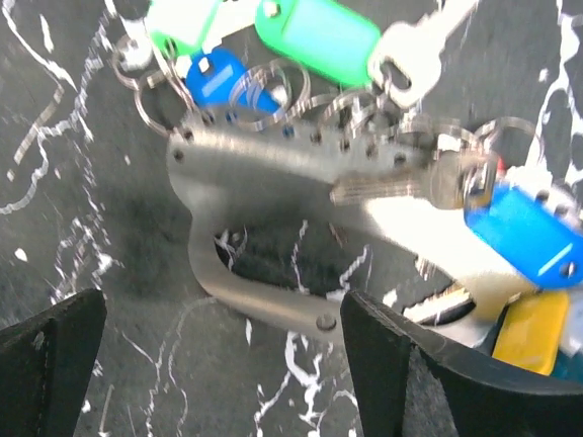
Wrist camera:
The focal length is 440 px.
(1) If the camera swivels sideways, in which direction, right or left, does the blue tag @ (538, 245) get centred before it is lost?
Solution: right
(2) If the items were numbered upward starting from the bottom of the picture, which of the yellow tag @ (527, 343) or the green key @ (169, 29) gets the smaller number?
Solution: the yellow tag
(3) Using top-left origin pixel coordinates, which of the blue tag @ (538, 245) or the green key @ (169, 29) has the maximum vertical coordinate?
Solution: the blue tag
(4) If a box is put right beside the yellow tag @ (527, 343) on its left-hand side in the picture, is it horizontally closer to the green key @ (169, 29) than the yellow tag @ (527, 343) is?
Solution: yes
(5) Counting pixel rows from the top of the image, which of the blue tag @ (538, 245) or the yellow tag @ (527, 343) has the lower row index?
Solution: the blue tag
